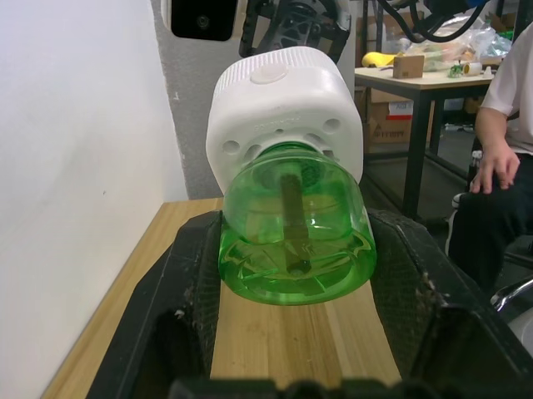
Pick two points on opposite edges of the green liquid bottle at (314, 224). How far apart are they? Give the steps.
Real size ≈ 3.8 cm
Edges: (222, 224), (368, 224)
Apparent size = 368 - 222 = 146 px
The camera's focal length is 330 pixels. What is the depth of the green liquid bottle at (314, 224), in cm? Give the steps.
Depth = focal length · real size / apparent size = 330 · 3.8 / 146 = 8.6 cm
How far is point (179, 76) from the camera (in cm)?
63.0
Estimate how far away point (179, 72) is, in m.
0.63
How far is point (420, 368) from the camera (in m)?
0.07
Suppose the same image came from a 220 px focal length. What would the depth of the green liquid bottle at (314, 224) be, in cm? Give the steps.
Depth = focal length · real size / apparent size = 220 · 3.8 / 146 = 5.7 cm
